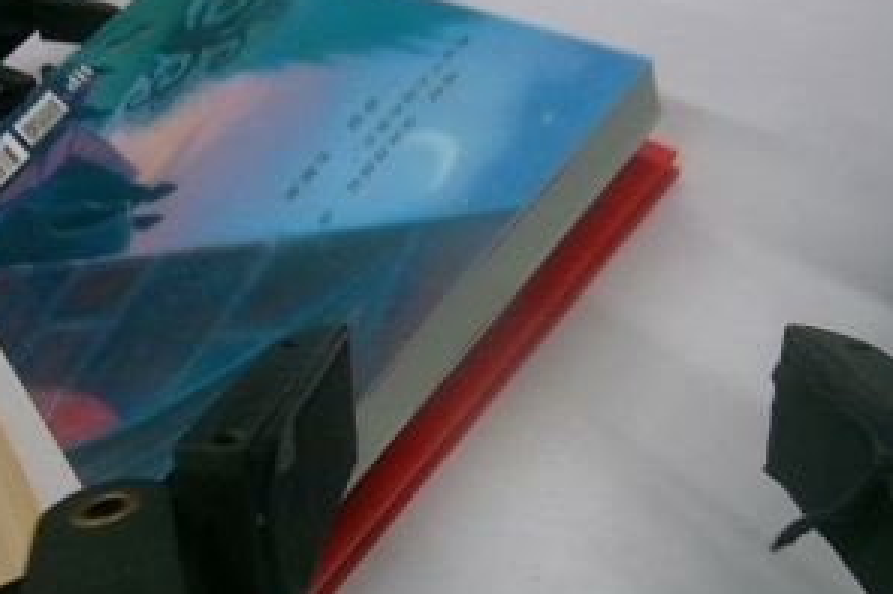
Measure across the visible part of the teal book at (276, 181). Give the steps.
Real span ≈ 20.5 cm
Edges: (45, 454), (430, 2)
Span in pixels = √((430 − 45)² + (454 − 2)²) = 594 px
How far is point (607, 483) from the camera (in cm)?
16.1
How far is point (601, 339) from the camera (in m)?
0.179
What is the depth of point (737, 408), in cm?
15.8
